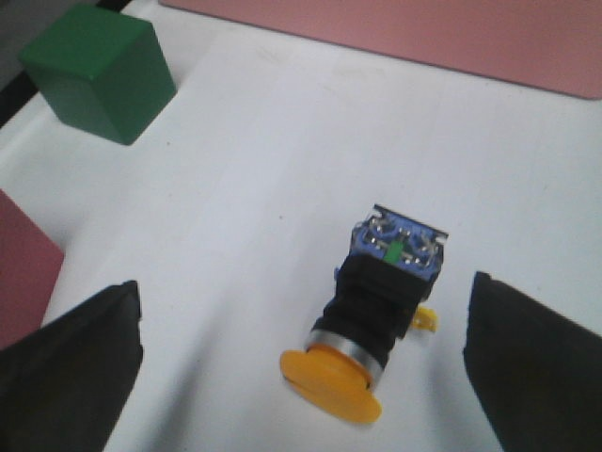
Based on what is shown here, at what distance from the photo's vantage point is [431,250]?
18.0cm

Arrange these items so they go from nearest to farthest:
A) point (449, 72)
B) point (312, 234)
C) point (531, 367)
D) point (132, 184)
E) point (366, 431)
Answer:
point (531, 367)
point (366, 431)
point (312, 234)
point (132, 184)
point (449, 72)

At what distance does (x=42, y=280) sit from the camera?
20.0 centimetres

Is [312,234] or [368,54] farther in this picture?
[368,54]

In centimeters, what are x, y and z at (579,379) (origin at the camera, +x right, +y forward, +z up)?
(4.0, 6.8, -2.5)

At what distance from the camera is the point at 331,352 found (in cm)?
15.6

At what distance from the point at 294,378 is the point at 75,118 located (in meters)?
0.181

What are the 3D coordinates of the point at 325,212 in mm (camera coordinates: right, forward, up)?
(12, 225, -3)

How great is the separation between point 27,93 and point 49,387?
0.265 meters

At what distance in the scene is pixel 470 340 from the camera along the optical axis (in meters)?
0.096

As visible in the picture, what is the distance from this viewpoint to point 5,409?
0.059m

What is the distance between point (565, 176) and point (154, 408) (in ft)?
0.702

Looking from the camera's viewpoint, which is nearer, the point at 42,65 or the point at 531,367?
the point at 531,367

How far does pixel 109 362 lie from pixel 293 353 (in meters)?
0.084

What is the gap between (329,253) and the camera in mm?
212

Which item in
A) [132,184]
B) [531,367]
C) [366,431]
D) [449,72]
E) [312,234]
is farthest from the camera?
[449,72]

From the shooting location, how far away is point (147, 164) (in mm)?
246

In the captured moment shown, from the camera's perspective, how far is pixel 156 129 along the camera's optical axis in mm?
261

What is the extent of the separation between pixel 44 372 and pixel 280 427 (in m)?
0.124

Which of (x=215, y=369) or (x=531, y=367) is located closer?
(x=531, y=367)

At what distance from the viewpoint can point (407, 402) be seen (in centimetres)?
17.6

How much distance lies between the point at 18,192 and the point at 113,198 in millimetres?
50

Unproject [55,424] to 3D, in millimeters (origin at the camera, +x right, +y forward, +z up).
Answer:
(-36, 68, -32)
